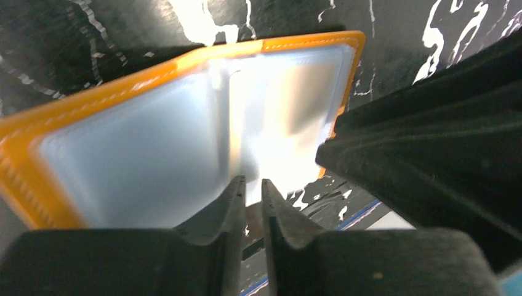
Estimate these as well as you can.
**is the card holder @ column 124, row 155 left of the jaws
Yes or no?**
yes

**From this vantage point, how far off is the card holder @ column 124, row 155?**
109 millimetres

